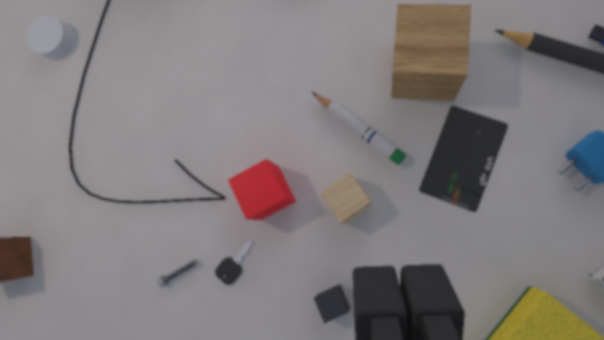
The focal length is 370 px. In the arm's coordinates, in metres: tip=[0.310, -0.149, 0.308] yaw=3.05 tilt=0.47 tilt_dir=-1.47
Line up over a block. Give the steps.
Block: pixel (345, 198)
Where the gripper would land: (389, 247)
Gap right in the image ≈ -0.034 m
Gap up in the image ≈ 0.043 m
Image right, in the arm's axes = (cos(yaw), sin(yaw)) = (cos(3.05), sin(3.05)) = (-0.996, 0.091)
Image up, in the arm's axes = (-sin(yaw), cos(yaw)) = (-0.091, -0.996)
Move = gap right * image right + gap up * image up = -0.034 * (-0.996, 0.091) + 0.043 * (-0.091, -0.996) = (0.030, -0.046) m
New position = tip + move = (0.310, -0.149) + (0.030, -0.046) = (0.340, -0.195) m
Distance to move = sqrt(0.030^2 + (-0.046)^2) = 0.055 m
Lined up before moving (within 0.02 m)? 0.055 >= 0.02, so no
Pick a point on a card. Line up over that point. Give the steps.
Card: pixel (463, 159)
Where the gripper would land: (389, 247)
Gap right in the image ≈ 0.071 m
Gap up in the image ≈ 0.076 m
Image right, in the arm's axes = (cos(yaw), sin(yaw)) = (cos(3.05), sin(3.05)) = (-0.996, 0.091)
Image up, in the arm's axes = (-sin(yaw), cos(yaw)) = (-0.091, -0.996)
Move = gap right * image right + gap up * image up = 0.071 * (-0.996, 0.091) + 0.076 * (-0.091, -0.996) = (-0.078, -0.069) m
New position = tip + move = (0.310, -0.149) + (-0.078, -0.069) = (0.232, -0.218) m
Distance to move = sqrt((-0.078)^2 + (-0.069)^2) = 0.104 m
Lined up before moving (within 0.02 m)? 0.104 >= 0.02, so no
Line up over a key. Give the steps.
Key: pixel (231, 266)
Where the gripper would land: (389, 247)
Gap right in the image ≈ -0.145 m
Gap up in the image ≈ -0.013 m
Image right, in the arm's axes = (cos(yaw), sin(yaw)) = (cos(3.05), sin(3.05)) = (-0.996, 0.091)
Image up, in the arm's axes = (-sin(yaw), cos(yaw)) = (-0.091, -0.996)
Move = gap right * image right + gap up * image up = -0.145 * (-0.996, 0.091) + (-0.013) * (-0.091, -0.996) = (0.146, 0.000) m
New position = tip + move = (0.310, -0.149) + (0.146, 0.000) = (0.456, -0.149) m
Distance to move = sqrt(0.146^2 + 0.000^2) = 0.146 m
Lined up before moving (within 0.02 m)? 0.146 >= 0.02, so no
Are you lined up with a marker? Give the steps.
Marker: pixel (361, 129)
Where the gripper would land: (389, 247)
Gap right in the image ≈ -0.019 m
Gap up in the image ≈ 0.106 m
Image right, in the arm's axes = (cos(yaw), sin(yaw)) = (cos(3.05), sin(3.05)) = (-0.996, 0.091)
Image up, in the arm's axes = (-sin(yaw), cos(yaw)) = (-0.091, -0.996)
Move = gap right * image right + gap up * image up = -0.019 * (-0.996, 0.091) + 0.106 * (-0.091, -0.996) = (0.009, -0.107) m
New position = tip + move = (0.310, -0.149) + (0.009, -0.107) = (0.319, -0.256) m
Distance to move = sqrt(0.009^2 + (-0.107)^2) = 0.107 m
Lined up (within 0.02 m)? 0.107 >= 0.02, so no
